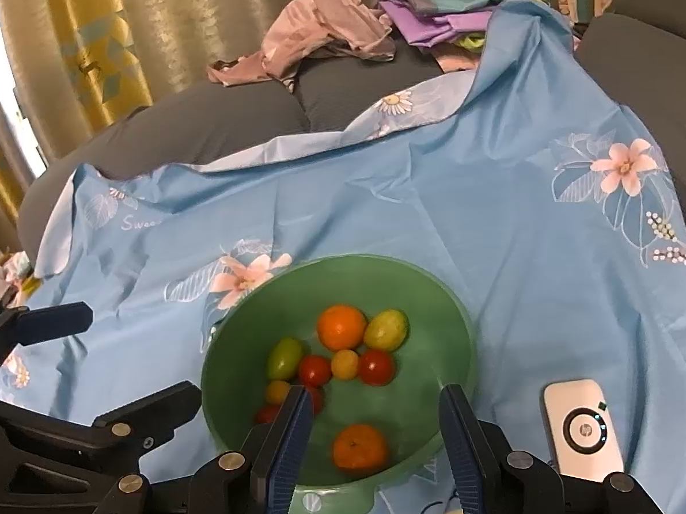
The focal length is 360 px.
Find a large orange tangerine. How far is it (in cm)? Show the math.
Pixel: (341, 327)
Endpoints: (316, 332), (367, 322)
Apparent span = sqrt((367 - 316)^2 + (332 - 322)^2) = 52 px
True span ≈ 4.8 cm
Distance = focal length * true span / apparent span = 360 * 4.8 / 52 = 33.2 cm
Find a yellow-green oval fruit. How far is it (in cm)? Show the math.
Pixel: (387, 329)
Endpoints: (367, 325), (407, 334)
Apparent span = sqrt((407 - 367)^2 + (334 - 325)^2) = 41 px
True span ≈ 3.6 cm
Distance = focal length * true span / apparent span = 360 * 3.6 / 41 = 31.6 cm
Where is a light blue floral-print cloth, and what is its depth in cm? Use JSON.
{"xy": [438, 205], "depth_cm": 47.6}
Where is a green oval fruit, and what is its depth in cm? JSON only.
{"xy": [285, 358], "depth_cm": 30.5}
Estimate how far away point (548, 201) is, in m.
0.464
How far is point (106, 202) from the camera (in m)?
0.535
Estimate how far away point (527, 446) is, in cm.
25.0
